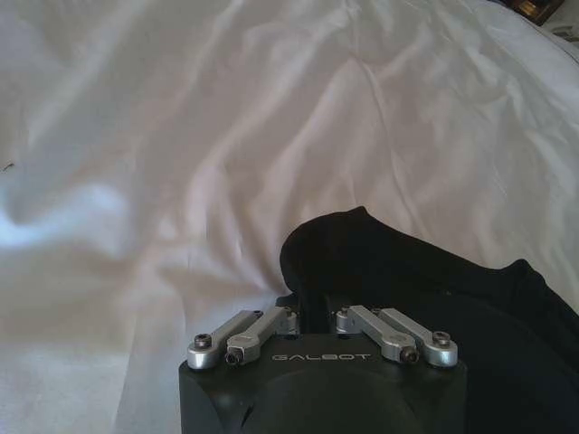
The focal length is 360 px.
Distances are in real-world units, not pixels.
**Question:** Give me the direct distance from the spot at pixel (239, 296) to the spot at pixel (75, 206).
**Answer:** Approximately 0.105 m.

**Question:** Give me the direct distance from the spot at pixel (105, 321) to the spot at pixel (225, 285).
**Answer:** Approximately 0.064 m.

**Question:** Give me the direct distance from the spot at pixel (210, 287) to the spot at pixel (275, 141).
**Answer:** Approximately 0.154 m.

